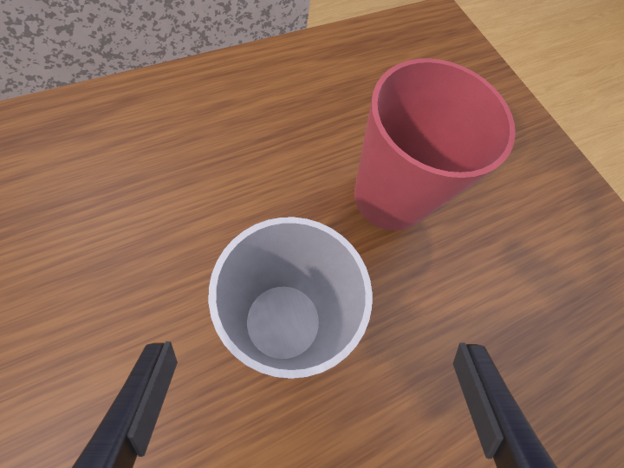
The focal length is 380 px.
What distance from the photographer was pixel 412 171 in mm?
184

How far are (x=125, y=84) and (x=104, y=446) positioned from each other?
10.62 inches

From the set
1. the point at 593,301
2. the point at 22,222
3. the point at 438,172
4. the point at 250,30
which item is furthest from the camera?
the point at 250,30

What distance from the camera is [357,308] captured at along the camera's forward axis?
17.1 centimetres

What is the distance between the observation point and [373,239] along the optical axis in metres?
0.26

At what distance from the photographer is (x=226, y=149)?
0.27m

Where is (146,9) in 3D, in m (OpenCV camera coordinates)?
(-0.238, -0.322, 0.543)

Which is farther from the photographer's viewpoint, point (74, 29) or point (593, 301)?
point (74, 29)

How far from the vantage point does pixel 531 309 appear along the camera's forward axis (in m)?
0.25

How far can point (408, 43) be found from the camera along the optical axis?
342 mm

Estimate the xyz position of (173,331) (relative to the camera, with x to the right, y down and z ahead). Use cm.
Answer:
(-8.0, 5.7, 22.1)

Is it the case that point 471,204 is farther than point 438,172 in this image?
Yes

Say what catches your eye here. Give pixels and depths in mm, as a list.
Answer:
- cup (290,297): 233 mm

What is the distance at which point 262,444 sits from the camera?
20.4 centimetres

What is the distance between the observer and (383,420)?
0.708ft

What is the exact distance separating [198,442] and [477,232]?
0.22 m

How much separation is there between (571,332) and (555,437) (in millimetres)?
67

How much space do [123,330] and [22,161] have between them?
13.7 cm
